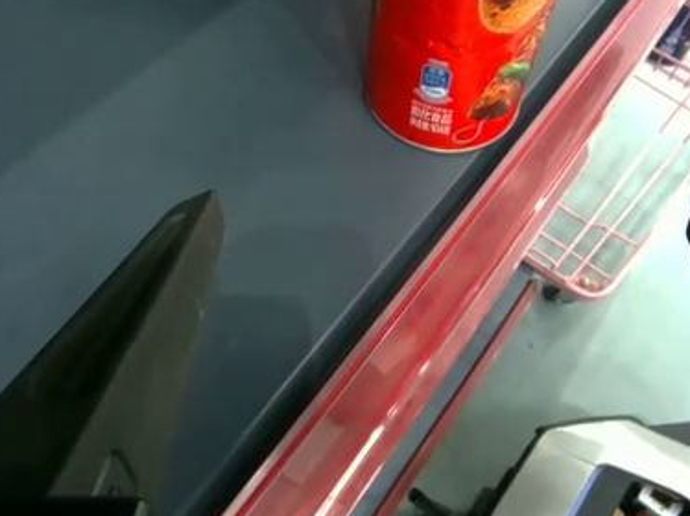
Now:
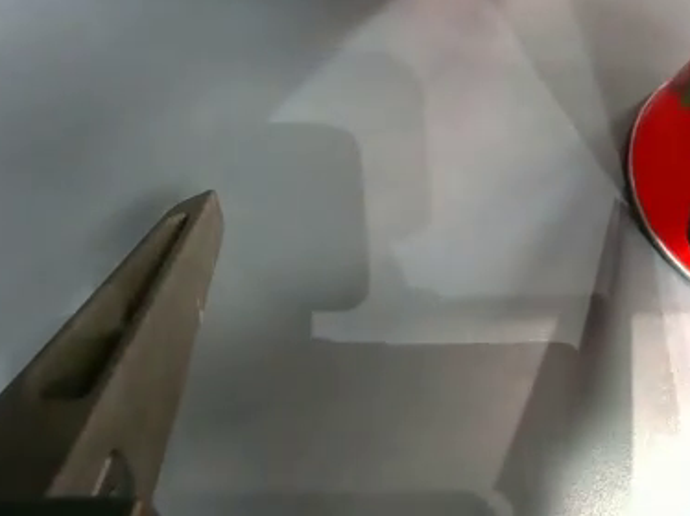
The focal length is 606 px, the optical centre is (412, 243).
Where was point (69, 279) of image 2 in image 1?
[84, 106]
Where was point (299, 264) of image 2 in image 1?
[215, 97]
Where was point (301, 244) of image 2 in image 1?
[216, 88]
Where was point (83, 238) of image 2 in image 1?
[93, 88]
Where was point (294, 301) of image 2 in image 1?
[211, 113]
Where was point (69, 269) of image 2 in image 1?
[85, 102]
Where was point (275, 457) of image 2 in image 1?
[198, 182]
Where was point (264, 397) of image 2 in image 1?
[193, 156]
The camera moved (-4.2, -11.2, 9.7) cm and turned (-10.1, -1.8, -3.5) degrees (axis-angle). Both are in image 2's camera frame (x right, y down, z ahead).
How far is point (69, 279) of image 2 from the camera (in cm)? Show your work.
Match in image 1: (84, 106)
Lens distortion: small
Corrected for the turn = (84, 106) rotated by (10.1, 1.8, 3.5) degrees = (102, -29)
Parallax in y = -29 - 279 = -308 px
Pixels from centre = -29 - 243 = -272 px
Depth = (focal length * move down - pixels from centre * move ahead) / parallax = (606 * (-11.2) - (-272) * 9.7) / (-308) = (-6787.2 - (-2638.4)) / (-308) = -4148.8 / (-308) = 13.5 cm
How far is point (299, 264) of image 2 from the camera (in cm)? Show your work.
Match in image 1: (215, 97)
Lens distortion: small
Corrected for the turn = (215, 97) rotated by (10.1, 1.8, 3.5) degrees = (237, -32)
Parallax in y = -32 - 264 = -296 px
Pixels from centre = -32 - 243 = -275 px
Depth = (focal length * move down - pixels from centre * move ahead) / parallax = (606 * (-11.2) - (-275) * 9.7) / (-296) = (-6787.2 - (-2667.5)) / (-296) = -4119.7 / (-296) = 13.9 cm
